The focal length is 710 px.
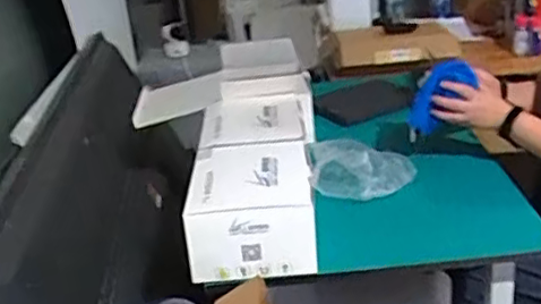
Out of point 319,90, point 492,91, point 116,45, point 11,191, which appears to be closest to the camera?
point 11,191

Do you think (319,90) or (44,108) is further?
(319,90)

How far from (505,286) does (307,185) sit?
1.273 feet

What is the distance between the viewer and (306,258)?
110.0 centimetres

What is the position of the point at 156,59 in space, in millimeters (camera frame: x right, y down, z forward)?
(-333, -270, 2089)

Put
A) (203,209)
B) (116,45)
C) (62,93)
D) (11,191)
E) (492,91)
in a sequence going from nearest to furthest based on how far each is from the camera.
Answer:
(203,209) → (11,191) → (492,91) → (62,93) → (116,45)

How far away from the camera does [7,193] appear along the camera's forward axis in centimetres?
124.3

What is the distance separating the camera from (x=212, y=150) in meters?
1.246

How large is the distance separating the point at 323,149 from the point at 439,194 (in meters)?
0.233

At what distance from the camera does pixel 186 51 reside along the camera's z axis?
7.115 feet

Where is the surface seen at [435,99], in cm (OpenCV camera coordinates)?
(31.1, -10.0, 132.6)

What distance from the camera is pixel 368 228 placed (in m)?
1.215

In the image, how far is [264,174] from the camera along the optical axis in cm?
115.4

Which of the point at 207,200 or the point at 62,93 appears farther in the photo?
the point at 62,93

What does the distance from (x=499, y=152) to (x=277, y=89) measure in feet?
1.727

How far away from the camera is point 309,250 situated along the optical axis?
110.0 centimetres

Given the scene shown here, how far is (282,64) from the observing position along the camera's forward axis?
1.619 meters

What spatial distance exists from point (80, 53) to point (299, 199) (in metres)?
0.891

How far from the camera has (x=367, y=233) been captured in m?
1.202

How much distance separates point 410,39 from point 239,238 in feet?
3.723

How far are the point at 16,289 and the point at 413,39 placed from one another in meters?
1.382

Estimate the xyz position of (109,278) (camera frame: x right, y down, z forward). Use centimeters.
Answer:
(-29.6, 23.2, 130.8)

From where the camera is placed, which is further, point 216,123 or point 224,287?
point 216,123
